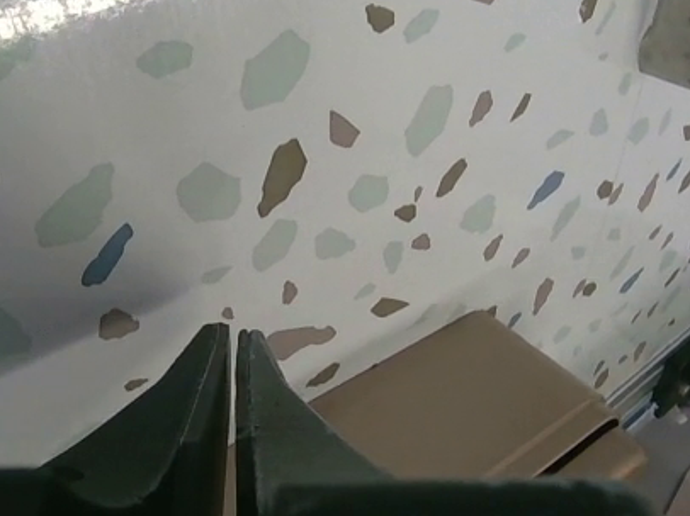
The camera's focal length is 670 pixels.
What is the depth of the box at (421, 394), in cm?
22.6
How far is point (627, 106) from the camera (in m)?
0.248
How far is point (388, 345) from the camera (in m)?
0.232
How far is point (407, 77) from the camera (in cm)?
16.9
